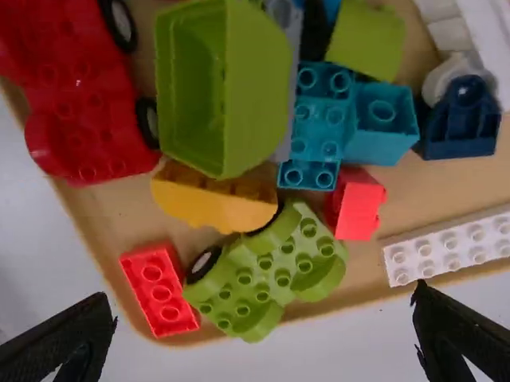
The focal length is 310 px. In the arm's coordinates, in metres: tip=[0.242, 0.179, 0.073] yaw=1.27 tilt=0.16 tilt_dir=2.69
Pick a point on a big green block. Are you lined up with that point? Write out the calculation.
Big green block: pixel (255, 88)
Spot straight below the gripper: (259, 220)
Offset right in the picture ≈ -0.002 m
Offset up in the picture ≈ 0.064 m
Picture right, in the arm's axes = (cos(yaw), sin(yaw)) = (cos(1.27), sin(1.27)) = (0.296, 0.955)
Picture up, in the arm's axes = (-sin(yaw), cos(yaw)) = (-0.955, 0.296)
Move = offset right * picture right + offset up * picture up = -0.002 * (0.296, 0.955) + 0.064 * (-0.955, 0.296) = (-0.062, 0.017) m
New position = tip + move = (0.242, 0.179) + (-0.062, 0.017) = (0.180, 0.196) m
Length of the move = sqrt((-0.062)^2 + 0.017^2) = 0.064 m
Lined up (within 0.02 m)? 0.064 >= 0.02, so no
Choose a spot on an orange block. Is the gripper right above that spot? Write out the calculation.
Orange block: pixel (211, 204)
Spot straight below the gripper: (259, 220)
Offset right in the picture ≈ -0.024 m
Offset up in the picture ≈ 0.009 m
Picture right, in the arm's axes = (cos(yaw), sin(yaw)) = (cos(1.27), sin(1.27)) = (0.296, 0.955)
Picture up, in the arm's axes = (-sin(yaw), cos(yaw)) = (-0.955, 0.296)
Move = offset right * picture right + offset up * picture up = -0.024 * (0.296, 0.955) + 0.009 * (-0.955, 0.296) = (-0.016, -0.020) m
New position = tip + move = (0.242, 0.179) + (-0.016, -0.020) = (0.226, 0.159) m
Length of the move = sqrt((-0.016)^2 + (-0.020)^2) = 0.026 m
Lined up (within 0.02 m)? 0.026 >= 0.02, so no
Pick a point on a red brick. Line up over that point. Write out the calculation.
Red brick: pixel (159, 290)
Spot straight below the gripper: (259, 220)
Offset right in the picture ≈ -0.064 m
Offset up in the picture ≈ -0.059 m
Picture right, in the arm's axes = (cos(yaw), sin(yaw)) = (cos(1.27), sin(1.27)) = (0.296, 0.955)
Picture up, in the arm's axes = (-sin(yaw), cos(yaw)) = (-0.955, 0.296)
Move = offset right * picture right + offset up * picture up = -0.064 * (0.296, 0.955) + (-0.059) * (-0.955, 0.296) = (0.037, -0.079) m
New position = tip + move = (0.242, 0.179) + (0.037, -0.079) = (0.279, 0.100) m
Length of the move = sqrt(0.037^2 + (-0.079)^2) = 0.087 m
Lined up already (within 0.02 m)? 0.087 >= 0.02, so no
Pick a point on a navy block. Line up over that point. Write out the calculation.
Navy block: pixel (462, 120)
Spot straight below the gripper: (259, 220)
Offset right in the picture ≈ 0.094 m
Offset up in the picture ≈ 0.051 m
Picture right, in the arm's axes = (cos(yaw), sin(yaw)) = (cos(1.27), sin(1.27)) = (0.296, 0.955)
Picture up, in the arm's axes = (-sin(yaw), cos(yaw)) = (-0.955, 0.296)
Move = offset right * picture right + offset up * picture up = 0.094 * (0.296, 0.955) + 0.051 * (-0.955, 0.296) = (-0.021, 0.105) m
New position = tip + move = (0.242, 0.179) + (-0.021, 0.105) = (0.221, 0.284) m
Length of the move = sqrt((-0.021)^2 + 0.105^2) = 0.107 m
Lined up already (within 0.02 m)? 0.107 >= 0.02, so no
